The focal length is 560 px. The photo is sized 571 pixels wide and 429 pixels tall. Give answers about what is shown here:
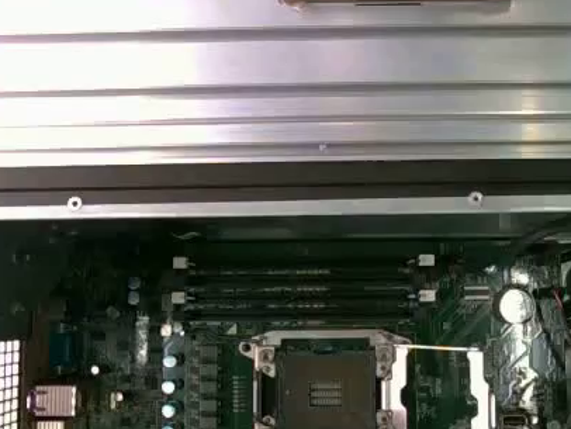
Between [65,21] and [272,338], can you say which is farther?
[65,21]

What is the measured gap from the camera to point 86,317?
34.6cm

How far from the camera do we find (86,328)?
1.130 feet

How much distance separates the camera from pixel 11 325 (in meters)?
0.30

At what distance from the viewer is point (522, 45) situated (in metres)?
0.37

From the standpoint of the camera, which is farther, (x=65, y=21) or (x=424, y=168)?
(x=65, y=21)

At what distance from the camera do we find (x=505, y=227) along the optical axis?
29.5 cm

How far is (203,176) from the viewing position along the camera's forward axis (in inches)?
7.73

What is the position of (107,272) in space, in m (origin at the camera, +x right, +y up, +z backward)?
(-0.108, -0.036, -0.350)

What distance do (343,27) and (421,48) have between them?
0.176 ft

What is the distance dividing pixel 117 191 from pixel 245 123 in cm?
19.2

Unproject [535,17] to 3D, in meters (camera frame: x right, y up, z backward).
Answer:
(0.168, 0.132, -0.368)

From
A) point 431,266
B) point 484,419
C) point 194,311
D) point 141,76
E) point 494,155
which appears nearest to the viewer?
point 484,419

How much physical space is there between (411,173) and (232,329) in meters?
0.18

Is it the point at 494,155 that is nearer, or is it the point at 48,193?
the point at 48,193

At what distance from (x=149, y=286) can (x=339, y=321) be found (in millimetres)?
117

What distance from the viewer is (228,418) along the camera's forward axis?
326mm

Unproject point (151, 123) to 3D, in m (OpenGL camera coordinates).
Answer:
(-0.088, 0.060, -0.388)

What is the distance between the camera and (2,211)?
20.1 cm

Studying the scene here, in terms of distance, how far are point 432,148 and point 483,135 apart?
0.113 feet

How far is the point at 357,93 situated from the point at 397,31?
50mm

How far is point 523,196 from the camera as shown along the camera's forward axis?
18.3 cm

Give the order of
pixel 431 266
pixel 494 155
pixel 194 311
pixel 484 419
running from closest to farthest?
1. pixel 484 419
2. pixel 431 266
3. pixel 194 311
4. pixel 494 155
